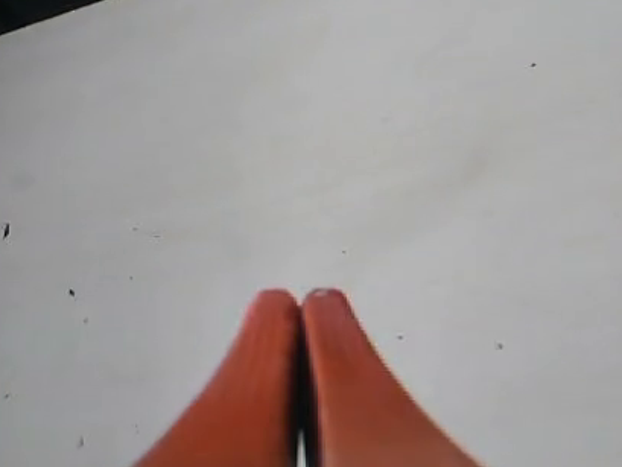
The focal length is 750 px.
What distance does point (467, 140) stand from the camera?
16.67 inches

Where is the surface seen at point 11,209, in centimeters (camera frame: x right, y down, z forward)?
(-21.4, -1.8, 53.4)

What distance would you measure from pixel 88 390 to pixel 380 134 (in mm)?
236

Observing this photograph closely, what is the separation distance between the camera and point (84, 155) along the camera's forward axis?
0.523 meters

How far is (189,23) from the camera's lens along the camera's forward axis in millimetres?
523

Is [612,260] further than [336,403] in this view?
Yes

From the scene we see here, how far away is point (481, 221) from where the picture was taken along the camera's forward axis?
0.409 meters

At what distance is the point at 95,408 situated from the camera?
0.463 m

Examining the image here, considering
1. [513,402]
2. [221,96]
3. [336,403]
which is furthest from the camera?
[221,96]

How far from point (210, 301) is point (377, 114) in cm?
15.1

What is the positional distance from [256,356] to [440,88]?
367 mm

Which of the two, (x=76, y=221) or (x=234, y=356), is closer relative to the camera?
(x=234, y=356)

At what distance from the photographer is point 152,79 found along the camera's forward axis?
52.1 cm

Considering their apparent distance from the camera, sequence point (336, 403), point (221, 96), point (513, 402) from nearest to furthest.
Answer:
point (336, 403), point (513, 402), point (221, 96)

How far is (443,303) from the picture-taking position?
0.404 m

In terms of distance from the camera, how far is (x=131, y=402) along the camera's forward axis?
1.493 ft

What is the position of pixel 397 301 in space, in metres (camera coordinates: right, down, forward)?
(0.047, 0.037, 0.414)

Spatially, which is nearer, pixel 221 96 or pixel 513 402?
pixel 513 402

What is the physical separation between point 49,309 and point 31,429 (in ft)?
0.240

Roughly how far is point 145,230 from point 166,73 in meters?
0.115

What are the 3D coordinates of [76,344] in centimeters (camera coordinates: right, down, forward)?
(-14.8, 6.9, 48.1)

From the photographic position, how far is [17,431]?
0.479m

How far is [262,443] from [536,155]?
0.359m
